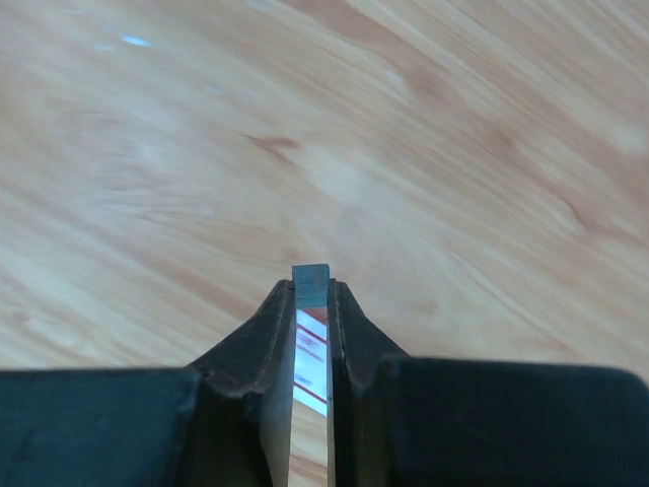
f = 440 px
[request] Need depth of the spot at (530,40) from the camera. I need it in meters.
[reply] about 0.206 meters
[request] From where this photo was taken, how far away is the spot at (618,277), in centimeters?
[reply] about 23.5 centimeters
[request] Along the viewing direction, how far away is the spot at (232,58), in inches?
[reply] about 7.5 inches
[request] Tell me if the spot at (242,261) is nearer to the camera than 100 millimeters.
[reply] nope
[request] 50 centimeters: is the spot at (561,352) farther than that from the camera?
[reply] nope
